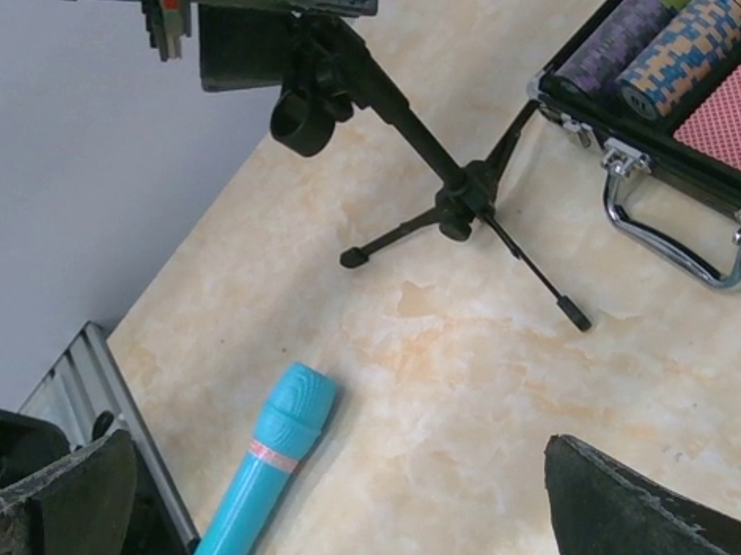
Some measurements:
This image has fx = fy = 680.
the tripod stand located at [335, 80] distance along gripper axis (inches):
9.7
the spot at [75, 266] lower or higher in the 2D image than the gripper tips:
higher
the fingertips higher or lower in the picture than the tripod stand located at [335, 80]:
lower
